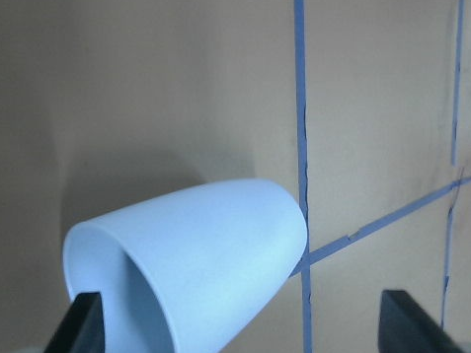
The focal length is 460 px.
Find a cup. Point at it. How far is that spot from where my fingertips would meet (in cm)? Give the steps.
Where the fingertips would meet: pixel (240, 301), depth ≈ 15.9 cm
Cup: pixel (185, 264), depth ≈ 18.2 cm
Forward = object depth − fingertip depth = 18.2 − 15.9 = 2.3 cm
Right of the fingertips ≈ -2.0 cm
Down from the fingertips ≈ -0.9 cm
Total distance = √(forward² + right² + down²) = √(2.3² + (-2.0)² + (-0.9)²) = 3.2 cm
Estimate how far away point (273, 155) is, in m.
0.306
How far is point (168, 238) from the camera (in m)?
0.185
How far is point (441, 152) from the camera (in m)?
0.461
